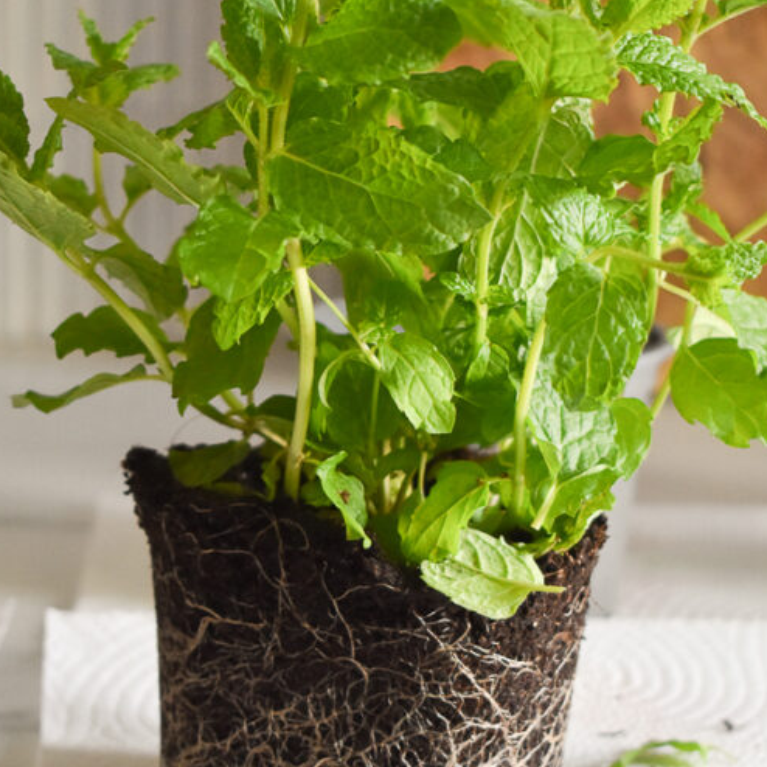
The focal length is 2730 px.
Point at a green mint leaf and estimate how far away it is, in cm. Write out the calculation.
Position in the image: (373, 190)
Opposite edges: (269, 162), (483, 222)
Size in the image = sqrt((483 - 269)**2 + (222 - 162)**2) = 222 px
Real size ~ 4.6 cm
Distance = focal length * real size / size in the image = 2730 * 4.6 / 222 = 56.6 cm
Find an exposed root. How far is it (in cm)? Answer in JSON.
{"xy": [348, 704], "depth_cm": 62.1}
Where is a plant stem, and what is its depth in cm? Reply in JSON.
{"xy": [669, 97], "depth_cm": 62.0}
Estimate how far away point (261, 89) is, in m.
0.58
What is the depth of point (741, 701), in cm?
79.2
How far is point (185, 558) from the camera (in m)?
0.63
